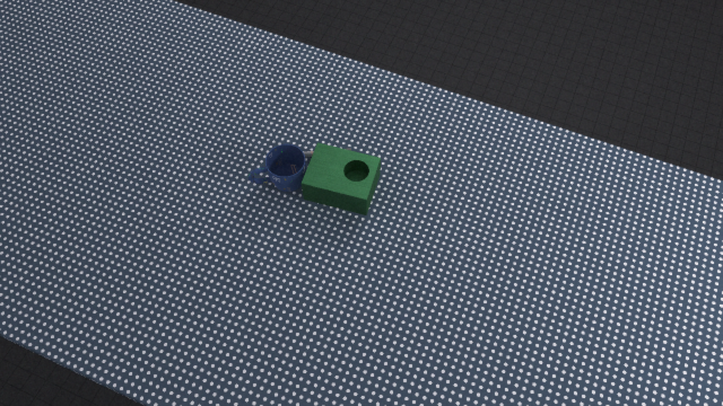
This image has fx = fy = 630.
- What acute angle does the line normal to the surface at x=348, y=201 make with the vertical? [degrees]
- 89°
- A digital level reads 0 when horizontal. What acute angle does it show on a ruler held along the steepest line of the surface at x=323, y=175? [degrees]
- 0°
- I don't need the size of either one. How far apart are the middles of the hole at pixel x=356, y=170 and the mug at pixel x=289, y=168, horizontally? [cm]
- 12.7 centimeters
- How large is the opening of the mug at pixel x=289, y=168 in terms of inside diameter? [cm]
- 6.8 centimeters
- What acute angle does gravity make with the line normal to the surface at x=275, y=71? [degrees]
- 0°
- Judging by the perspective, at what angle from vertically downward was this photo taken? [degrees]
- 30°
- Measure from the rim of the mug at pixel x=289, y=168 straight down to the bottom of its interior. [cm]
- 5.4 centimeters
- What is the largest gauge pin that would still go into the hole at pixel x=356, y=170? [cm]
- 4.5 centimeters
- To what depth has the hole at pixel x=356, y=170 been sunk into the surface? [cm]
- 3.3 centimeters
